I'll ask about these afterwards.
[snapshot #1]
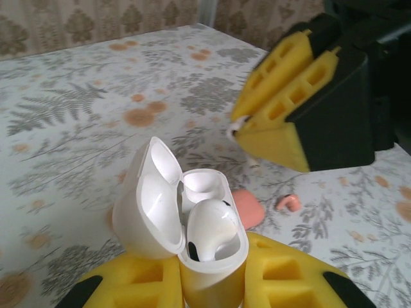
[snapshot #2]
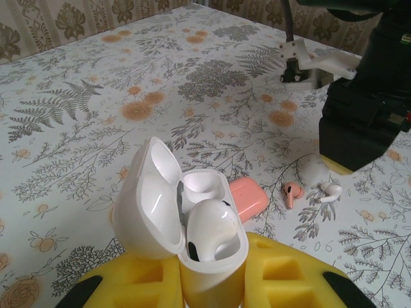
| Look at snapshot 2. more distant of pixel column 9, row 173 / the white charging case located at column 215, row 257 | pixel column 9, row 173 |
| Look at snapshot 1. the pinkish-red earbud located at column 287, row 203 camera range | 11.7 inches |
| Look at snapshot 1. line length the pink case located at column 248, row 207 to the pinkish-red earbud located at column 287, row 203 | 2.4 inches |
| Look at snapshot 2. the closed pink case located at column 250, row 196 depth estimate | 10.2 inches |
